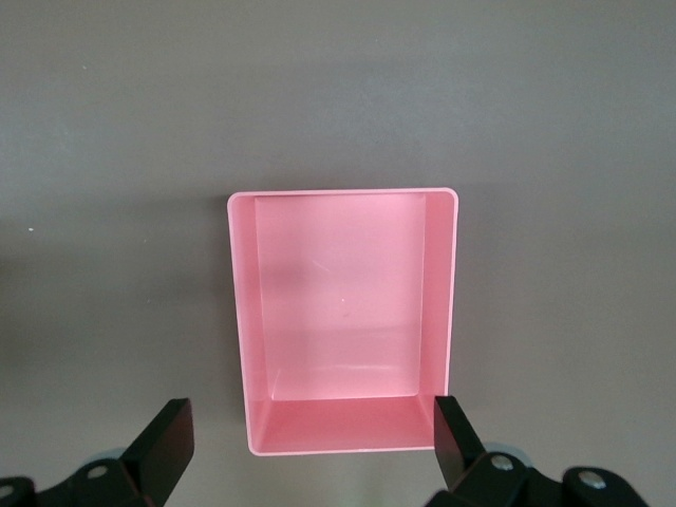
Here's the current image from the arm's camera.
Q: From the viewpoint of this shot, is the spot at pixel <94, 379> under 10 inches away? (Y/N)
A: N
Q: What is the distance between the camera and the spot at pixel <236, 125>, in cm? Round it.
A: ~50 centimeters
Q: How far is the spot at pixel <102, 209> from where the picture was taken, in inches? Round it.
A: ~20 inches
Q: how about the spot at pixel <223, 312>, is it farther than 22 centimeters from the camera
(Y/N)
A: Y
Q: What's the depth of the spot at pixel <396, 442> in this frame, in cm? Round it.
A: ~51 centimeters
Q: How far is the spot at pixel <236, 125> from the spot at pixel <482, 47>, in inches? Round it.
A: ~12 inches
